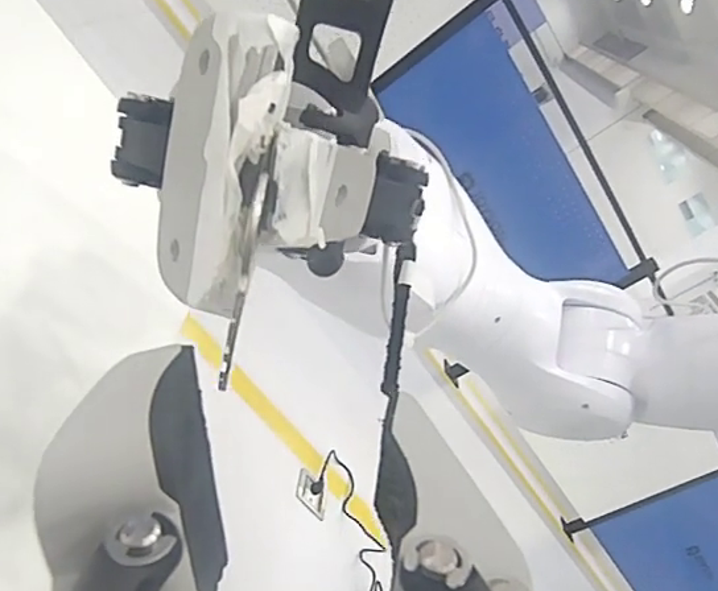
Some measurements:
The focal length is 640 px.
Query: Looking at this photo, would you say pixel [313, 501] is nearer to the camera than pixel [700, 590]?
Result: yes
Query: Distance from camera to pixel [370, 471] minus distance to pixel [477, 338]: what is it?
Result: 1.72 metres
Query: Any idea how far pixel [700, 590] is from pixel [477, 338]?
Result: 4.70 metres
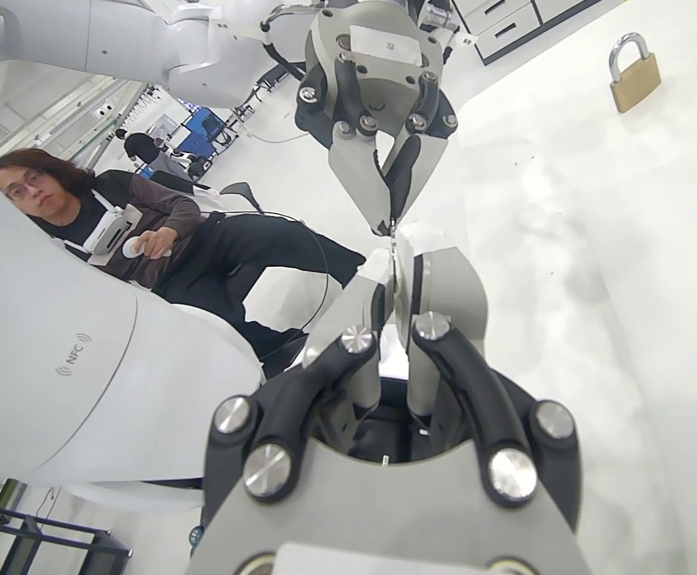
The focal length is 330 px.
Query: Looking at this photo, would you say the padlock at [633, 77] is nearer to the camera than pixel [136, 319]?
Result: yes
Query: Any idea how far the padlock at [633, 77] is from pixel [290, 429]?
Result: 0.38 metres
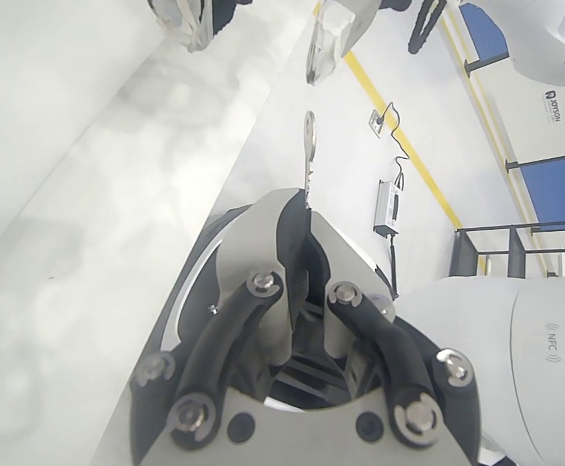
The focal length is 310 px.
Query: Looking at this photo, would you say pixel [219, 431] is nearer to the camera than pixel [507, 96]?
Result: yes
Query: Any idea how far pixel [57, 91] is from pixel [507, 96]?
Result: 3.72 metres
